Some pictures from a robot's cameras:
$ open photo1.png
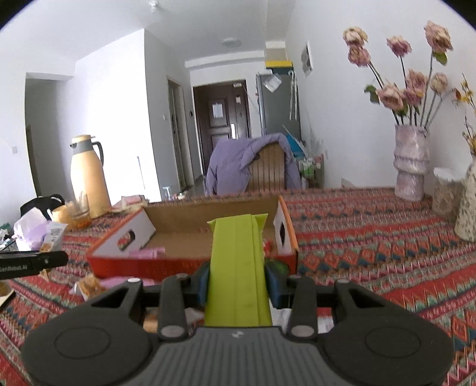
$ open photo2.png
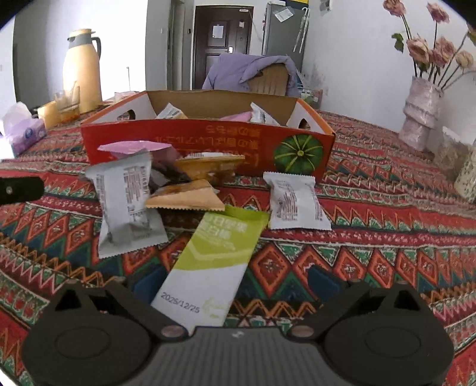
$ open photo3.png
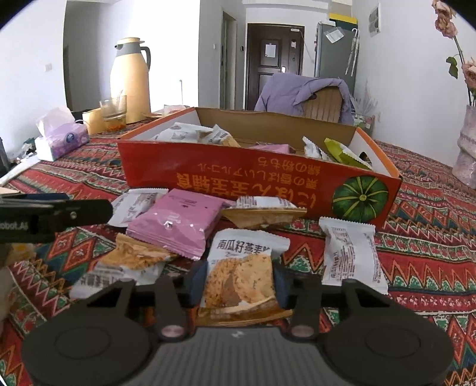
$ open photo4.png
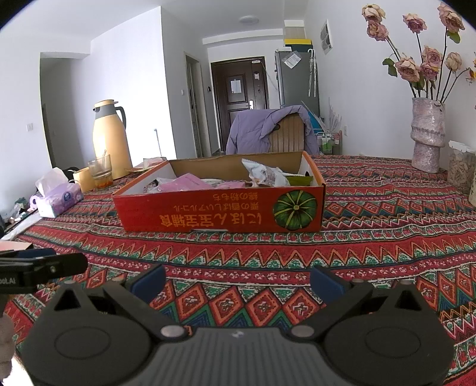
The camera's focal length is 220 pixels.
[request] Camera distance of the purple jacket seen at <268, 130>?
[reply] approximately 1.22 metres
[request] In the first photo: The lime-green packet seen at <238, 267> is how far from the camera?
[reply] approximately 0.12 metres
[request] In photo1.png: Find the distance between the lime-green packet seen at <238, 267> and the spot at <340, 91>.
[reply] approximately 1.64 metres
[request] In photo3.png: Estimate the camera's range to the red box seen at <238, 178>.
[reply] approximately 0.22 metres
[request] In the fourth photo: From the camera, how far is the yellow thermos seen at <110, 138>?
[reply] approximately 0.68 metres
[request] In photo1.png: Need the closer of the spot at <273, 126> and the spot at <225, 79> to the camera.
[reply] the spot at <273, 126>
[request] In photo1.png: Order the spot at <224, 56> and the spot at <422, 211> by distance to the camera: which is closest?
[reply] the spot at <422, 211>
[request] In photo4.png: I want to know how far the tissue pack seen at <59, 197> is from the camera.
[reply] approximately 0.48 metres
